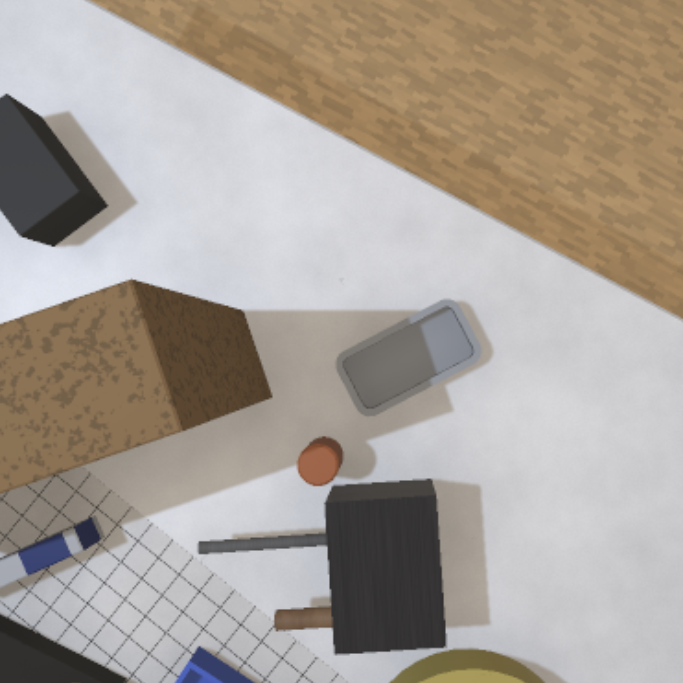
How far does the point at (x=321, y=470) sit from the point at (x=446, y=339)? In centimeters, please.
9.6

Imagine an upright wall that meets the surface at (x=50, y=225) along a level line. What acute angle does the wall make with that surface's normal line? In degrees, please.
89

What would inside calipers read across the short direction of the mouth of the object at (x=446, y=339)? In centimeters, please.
3.0

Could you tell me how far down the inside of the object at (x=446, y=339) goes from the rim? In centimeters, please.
0.9

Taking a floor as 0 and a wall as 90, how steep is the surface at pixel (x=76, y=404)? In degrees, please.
0

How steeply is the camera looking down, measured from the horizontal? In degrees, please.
86

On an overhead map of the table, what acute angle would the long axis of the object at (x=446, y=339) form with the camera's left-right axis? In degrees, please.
28

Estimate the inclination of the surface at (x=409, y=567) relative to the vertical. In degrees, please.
90

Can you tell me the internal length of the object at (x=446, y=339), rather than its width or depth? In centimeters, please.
6.5

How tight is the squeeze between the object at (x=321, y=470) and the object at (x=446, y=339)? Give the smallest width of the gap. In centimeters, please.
2.1

